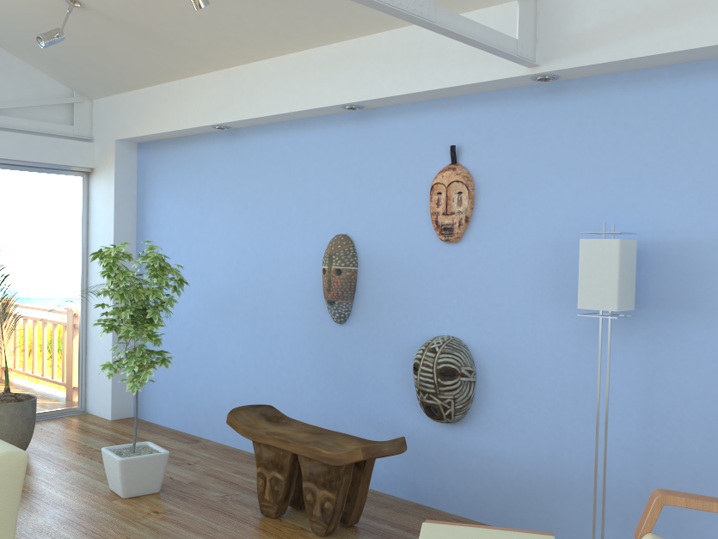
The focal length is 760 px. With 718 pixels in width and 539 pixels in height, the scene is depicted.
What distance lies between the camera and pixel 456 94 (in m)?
4.00

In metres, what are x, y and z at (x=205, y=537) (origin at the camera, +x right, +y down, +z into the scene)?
(-0.73, 1.27, 3.58)

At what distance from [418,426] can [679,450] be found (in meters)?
1.38

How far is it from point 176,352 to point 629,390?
3430 mm

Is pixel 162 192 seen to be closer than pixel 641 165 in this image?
No

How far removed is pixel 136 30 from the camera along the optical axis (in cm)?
480

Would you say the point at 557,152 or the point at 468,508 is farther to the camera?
the point at 468,508

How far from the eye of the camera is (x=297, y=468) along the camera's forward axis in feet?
12.7

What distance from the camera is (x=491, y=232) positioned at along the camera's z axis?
3884mm

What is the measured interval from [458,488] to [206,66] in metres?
3.09

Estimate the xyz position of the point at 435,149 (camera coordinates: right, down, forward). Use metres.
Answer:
(0.41, -0.65, 4.11)

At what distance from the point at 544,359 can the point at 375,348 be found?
1064 millimetres

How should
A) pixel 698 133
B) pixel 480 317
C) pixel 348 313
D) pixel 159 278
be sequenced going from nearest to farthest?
pixel 698 133 < pixel 480 317 < pixel 159 278 < pixel 348 313

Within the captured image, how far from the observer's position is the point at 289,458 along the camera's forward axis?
12.4 feet

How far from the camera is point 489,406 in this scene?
3891 millimetres

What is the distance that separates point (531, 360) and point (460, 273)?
0.59m

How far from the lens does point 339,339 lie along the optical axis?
4.58 m

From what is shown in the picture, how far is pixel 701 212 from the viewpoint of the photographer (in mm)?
3220

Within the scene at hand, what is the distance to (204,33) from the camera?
460cm

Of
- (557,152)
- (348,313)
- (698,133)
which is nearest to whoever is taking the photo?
(698,133)

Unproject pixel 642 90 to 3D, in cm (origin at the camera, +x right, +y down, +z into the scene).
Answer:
(124, -78, 338)

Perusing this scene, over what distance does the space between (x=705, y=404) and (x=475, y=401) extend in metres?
1.12
